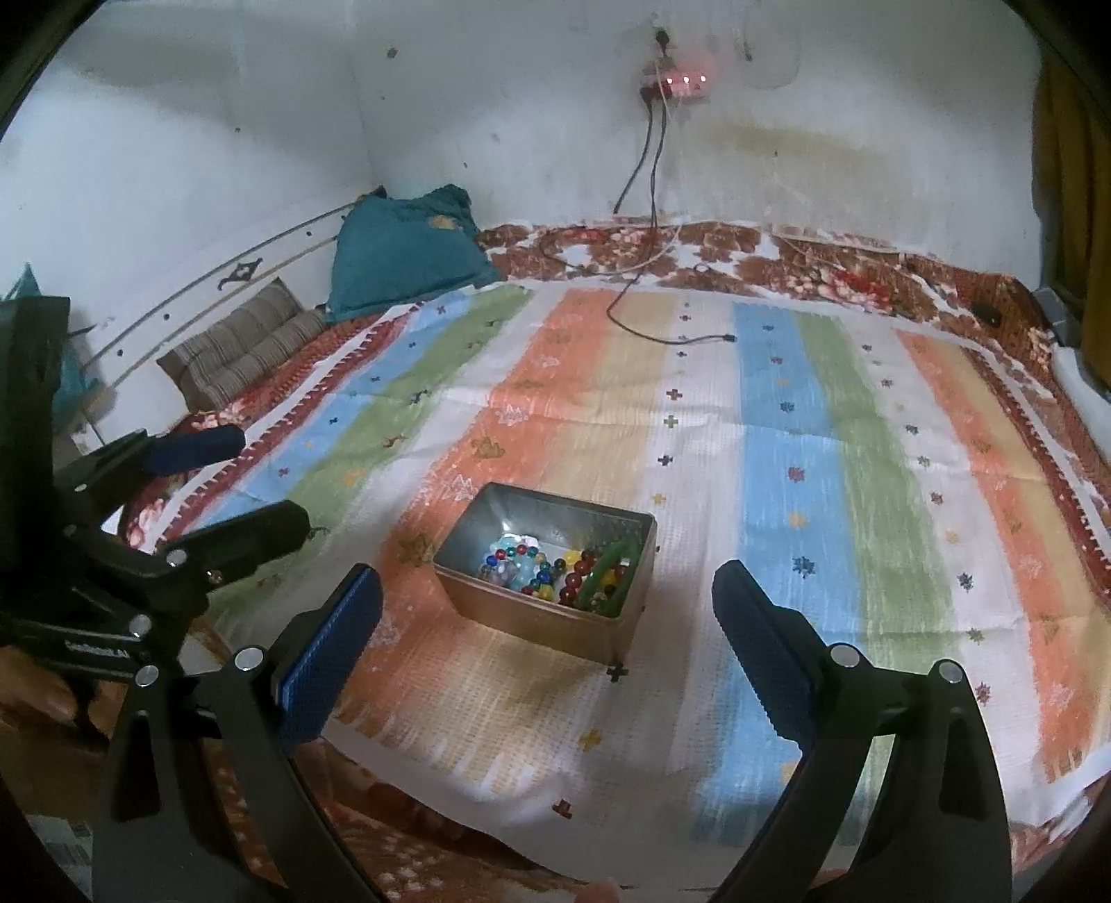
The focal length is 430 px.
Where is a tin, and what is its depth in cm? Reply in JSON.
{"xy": [542, 612], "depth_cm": 25.5}
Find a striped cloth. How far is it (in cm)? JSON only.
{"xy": [785, 487], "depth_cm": 37.3}
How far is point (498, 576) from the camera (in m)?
0.337
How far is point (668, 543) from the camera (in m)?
0.349
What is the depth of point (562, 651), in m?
0.284
